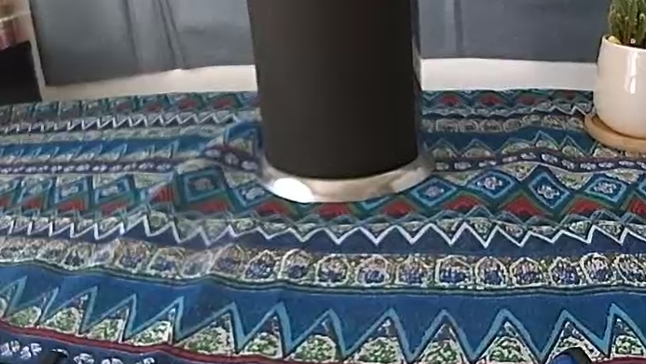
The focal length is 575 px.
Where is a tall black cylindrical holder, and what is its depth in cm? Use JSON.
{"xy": [337, 46], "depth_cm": 31.3}
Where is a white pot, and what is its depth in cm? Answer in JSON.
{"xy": [642, 74], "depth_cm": 35.0}
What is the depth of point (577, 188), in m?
0.329
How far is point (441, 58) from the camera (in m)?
0.619
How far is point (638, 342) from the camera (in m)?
0.198
